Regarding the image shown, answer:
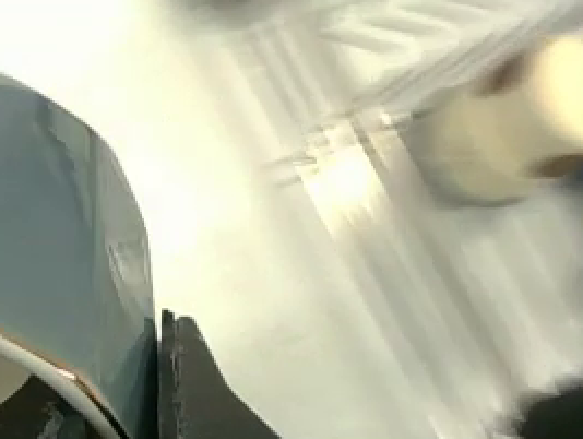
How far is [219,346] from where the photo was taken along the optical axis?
1.450 ft

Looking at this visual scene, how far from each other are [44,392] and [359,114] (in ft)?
1.441

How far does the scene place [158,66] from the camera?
48.0 cm

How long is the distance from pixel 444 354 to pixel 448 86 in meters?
0.168

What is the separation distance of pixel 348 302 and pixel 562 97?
0.153 meters

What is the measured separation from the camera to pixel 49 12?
1.512ft

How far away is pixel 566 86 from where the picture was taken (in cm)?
44.7

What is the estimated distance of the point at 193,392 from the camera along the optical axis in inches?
4.14

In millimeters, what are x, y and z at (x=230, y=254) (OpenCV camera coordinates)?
(-34, 19, 462)

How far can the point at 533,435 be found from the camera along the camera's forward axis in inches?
11.81

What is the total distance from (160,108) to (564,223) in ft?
0.900

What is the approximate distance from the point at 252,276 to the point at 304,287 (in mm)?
32

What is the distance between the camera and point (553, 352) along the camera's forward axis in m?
0.536

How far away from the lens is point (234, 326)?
45.0cm

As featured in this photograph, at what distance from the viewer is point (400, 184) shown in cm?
52.7

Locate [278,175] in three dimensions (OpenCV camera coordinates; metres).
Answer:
(-0.009, -0.025, 0.491)

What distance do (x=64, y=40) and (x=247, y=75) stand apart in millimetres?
110

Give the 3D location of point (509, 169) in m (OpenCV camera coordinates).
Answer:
(0.114, -0.027, 0.473)
